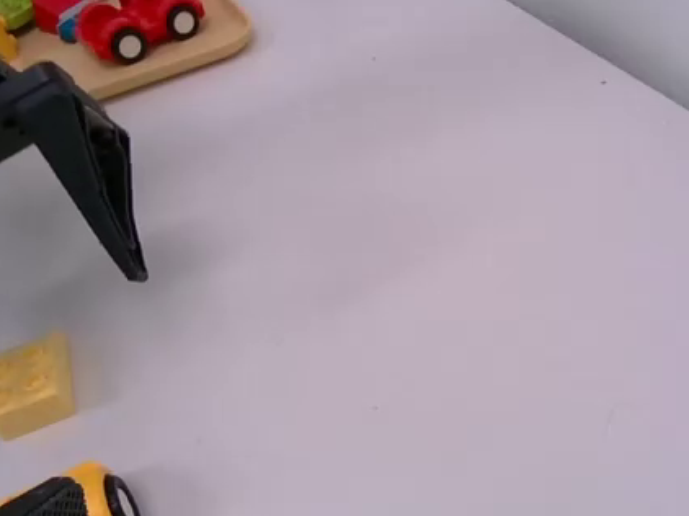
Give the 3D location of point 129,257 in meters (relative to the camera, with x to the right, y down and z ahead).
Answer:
(-0.086, 0.000, 0.265)

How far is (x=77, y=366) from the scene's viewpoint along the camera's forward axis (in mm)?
319

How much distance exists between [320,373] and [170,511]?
0.279ft

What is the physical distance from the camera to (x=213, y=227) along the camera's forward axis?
377 millimetres

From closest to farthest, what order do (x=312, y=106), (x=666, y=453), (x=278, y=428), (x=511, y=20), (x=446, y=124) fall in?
(x=666, y=453) → (x=278, y=428) → (x=446, y=124) → (x=312, y=106) → (x=511, y=20)

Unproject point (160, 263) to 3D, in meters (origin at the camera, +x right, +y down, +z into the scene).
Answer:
(-0.101, 0.003, 0.362)

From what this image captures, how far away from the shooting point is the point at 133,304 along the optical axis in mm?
343

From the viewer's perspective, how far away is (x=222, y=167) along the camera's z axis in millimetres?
415

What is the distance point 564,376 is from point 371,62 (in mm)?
294

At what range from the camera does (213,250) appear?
363mm

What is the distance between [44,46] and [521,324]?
47.4 cm

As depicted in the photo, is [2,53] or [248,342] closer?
[248,342]

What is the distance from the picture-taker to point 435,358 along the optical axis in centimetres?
29.2

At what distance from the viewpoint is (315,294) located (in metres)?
0.329

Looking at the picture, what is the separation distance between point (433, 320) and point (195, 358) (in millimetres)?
116

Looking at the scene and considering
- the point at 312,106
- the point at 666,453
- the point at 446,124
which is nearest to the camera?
the point at 666,453

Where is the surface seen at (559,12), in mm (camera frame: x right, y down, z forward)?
(172, -197, 505)

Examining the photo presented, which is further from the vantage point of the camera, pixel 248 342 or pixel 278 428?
pixel 248 342

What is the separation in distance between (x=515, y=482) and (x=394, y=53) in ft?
1.121

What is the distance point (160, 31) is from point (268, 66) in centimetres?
9.8

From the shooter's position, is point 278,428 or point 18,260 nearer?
point 278,428

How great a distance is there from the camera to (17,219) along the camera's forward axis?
40.6cm

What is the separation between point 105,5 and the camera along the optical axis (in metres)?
0.522
